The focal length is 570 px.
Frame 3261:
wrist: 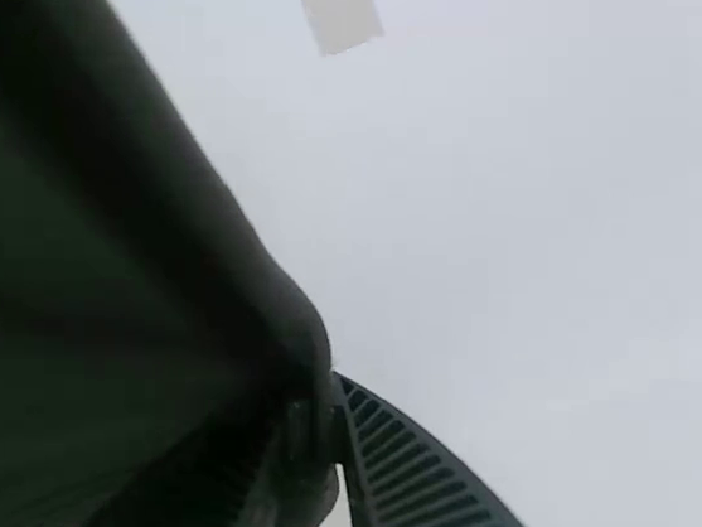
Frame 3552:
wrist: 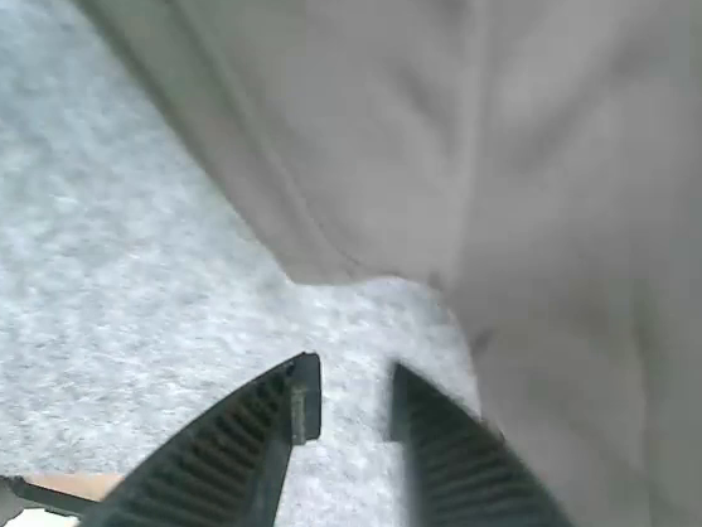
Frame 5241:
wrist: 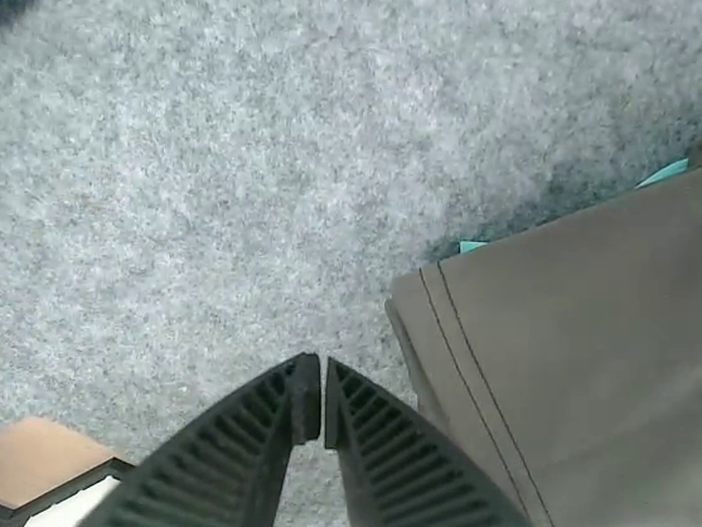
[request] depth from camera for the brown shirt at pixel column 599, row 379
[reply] Seen from the camera, the brown shirt at pixel column 599, row 379 lies at a depth of 8.1 inches.
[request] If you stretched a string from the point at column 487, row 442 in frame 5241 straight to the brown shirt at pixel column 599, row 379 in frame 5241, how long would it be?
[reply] In the real scene, the point at column 487, row 442 in frame 5241 and the brown shirt at pixel column 599, row 379 in frame 5241 are separated by 1.8 inches, point to point.
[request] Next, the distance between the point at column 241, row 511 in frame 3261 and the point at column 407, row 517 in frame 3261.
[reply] distance from the point at column 241, row 511 in frame 3261 to the point at column 407, row 517 in frame 3261 is roughly 1.0 inches
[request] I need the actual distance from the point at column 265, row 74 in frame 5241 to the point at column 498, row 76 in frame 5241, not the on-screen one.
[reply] Going straight from the point at column 265, row 74 in frame 5241 to the point at column 498, row 76 in frame 5241 covers 3.3 inches.
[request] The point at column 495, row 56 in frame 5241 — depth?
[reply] The camera is separated from the point at column 495, row 56 in frame 5241 by 8.1 inches.
